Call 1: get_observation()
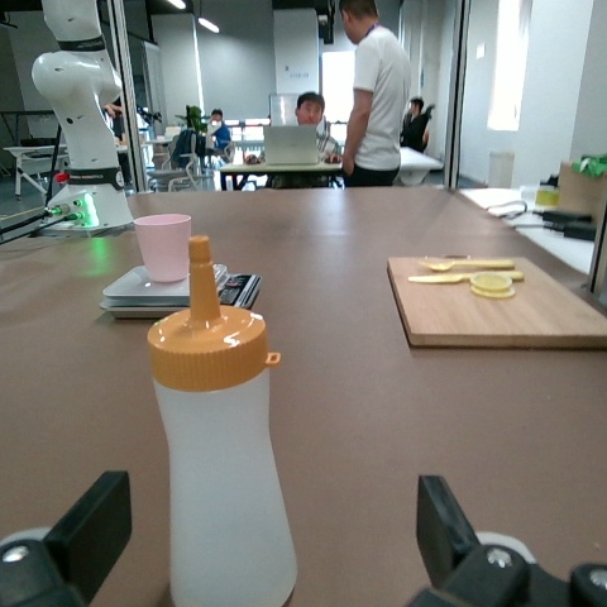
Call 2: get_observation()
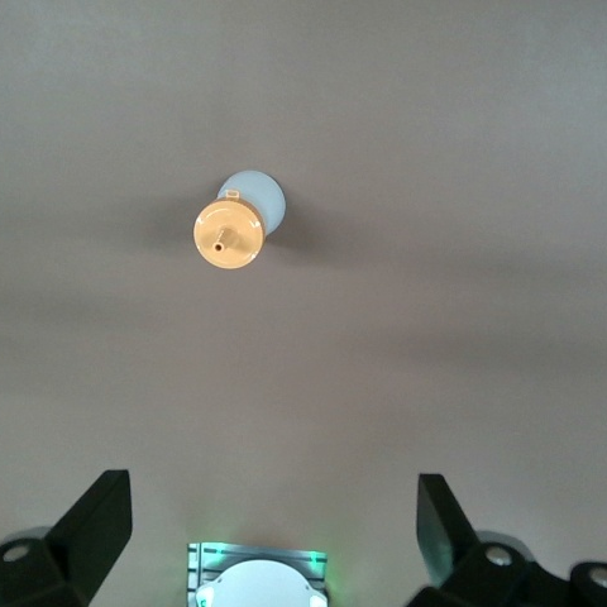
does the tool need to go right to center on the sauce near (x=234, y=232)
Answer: nope
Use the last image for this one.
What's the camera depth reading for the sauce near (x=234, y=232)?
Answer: 37 cm
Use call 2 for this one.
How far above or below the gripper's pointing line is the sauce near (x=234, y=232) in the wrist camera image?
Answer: 9 cm up
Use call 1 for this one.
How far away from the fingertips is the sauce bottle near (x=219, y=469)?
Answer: 7 cm
